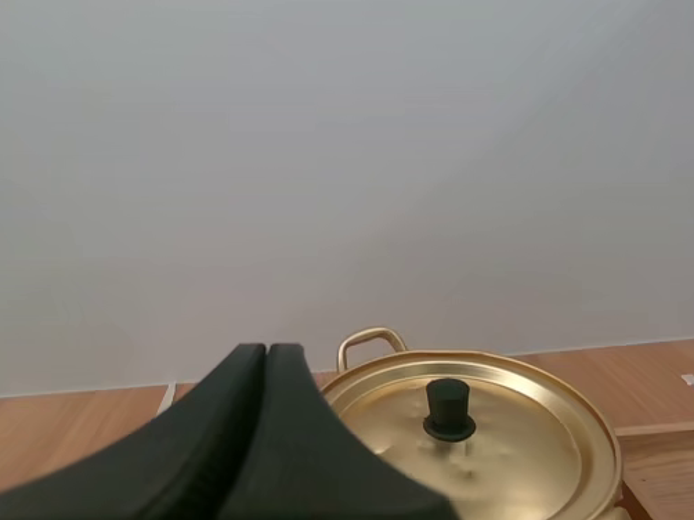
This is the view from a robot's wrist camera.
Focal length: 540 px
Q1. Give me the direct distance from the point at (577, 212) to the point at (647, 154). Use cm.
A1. approx. 7 cm

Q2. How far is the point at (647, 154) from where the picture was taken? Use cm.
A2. approx. 46 cm

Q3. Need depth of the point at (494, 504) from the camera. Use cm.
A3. approx. 25 cm

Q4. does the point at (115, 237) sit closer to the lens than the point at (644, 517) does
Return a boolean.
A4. false

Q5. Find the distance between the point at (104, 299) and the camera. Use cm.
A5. approx. 48 cm

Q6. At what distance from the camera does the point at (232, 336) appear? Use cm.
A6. approx. 50 cm

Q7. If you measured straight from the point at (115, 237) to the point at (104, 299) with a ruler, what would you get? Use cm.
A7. approx. 6 cm

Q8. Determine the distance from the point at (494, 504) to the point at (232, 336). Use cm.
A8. approx. 30 cm

